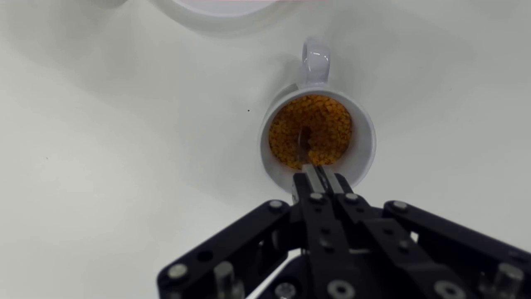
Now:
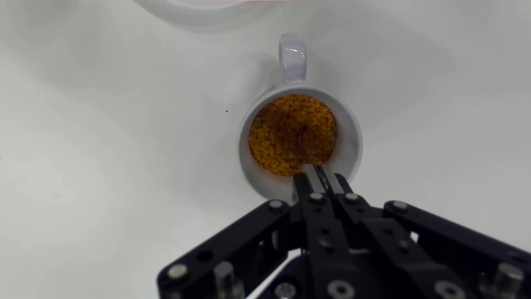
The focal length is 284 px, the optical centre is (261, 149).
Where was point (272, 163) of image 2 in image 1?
[289, 159]
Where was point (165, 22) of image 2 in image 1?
[193, 27]
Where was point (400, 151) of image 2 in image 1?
[417, 148]
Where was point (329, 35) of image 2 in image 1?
[348, 37]
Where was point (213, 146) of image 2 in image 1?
[236, 143]
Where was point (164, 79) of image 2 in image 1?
[191, 80]
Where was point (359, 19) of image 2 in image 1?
[378, 20]
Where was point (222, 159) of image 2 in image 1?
[245, 155]
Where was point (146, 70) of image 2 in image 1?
[175, 72]
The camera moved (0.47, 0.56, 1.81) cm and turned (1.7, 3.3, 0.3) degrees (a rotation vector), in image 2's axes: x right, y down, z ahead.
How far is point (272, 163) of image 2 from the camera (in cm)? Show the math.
Same point in image 1: (289, 159)
Lens distortion: small
With the camera's turn undone = (289, 159) rotated by (-1.7, -3.3, -0.3) degrees = (273, 167)
Disparity in y = 167 - 163 = 4 px, too small to triangulate
Estimated depth ≈ 23.3 cm
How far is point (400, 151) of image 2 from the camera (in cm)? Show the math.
Same point in image 1: (417, 148)
Lens distortion: small
With the camera's turn undone = (417, 148) rotated by (-1.7, -3.3, -0.3) degrees = (396, 156)
Disparity in y = 156 - 151 = 5 px, too small to triangulate
Estimated depth ≈ 29.8 cm
